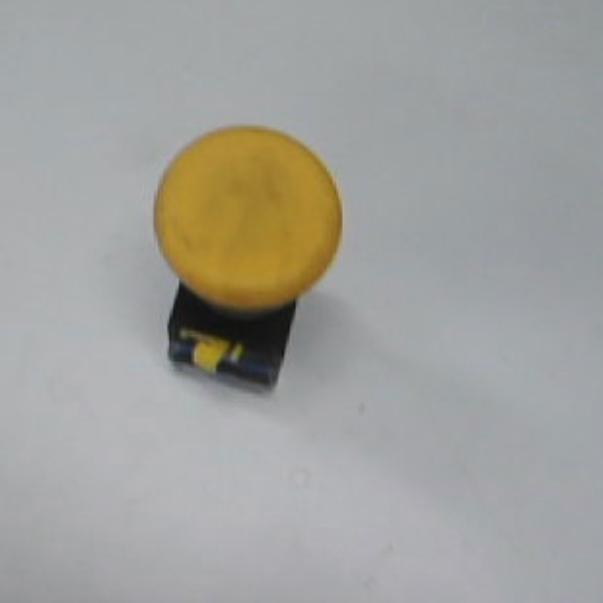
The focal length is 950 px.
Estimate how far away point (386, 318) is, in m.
0.268
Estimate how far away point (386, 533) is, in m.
0.252
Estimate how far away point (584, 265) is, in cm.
27.6
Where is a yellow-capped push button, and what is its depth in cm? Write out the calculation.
Position in the image: (248, 201)
Edge pixels: (182, 152), (313, 283)
Size in the image = √((313 - 182)² + (283 - 152)²) = 185 px
Real size ≈ 3.8 cm
Distance = focal length × real size / size in the image = 950 × 3.8 / 185 = 19.5 cm
